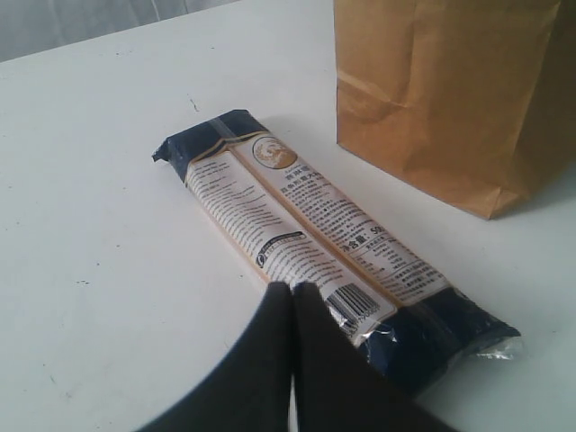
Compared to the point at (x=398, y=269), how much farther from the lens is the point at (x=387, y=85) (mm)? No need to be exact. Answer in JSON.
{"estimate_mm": 44}
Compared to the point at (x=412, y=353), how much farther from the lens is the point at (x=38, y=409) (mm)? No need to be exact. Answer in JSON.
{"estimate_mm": 31}
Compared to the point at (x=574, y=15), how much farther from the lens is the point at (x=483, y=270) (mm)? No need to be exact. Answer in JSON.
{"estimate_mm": 57}
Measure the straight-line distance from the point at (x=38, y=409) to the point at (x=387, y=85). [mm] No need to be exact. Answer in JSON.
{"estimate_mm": 276}
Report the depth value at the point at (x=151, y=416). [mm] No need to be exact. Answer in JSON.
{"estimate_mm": 226}
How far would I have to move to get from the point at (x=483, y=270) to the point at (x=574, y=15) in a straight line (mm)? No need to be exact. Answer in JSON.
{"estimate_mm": 143}
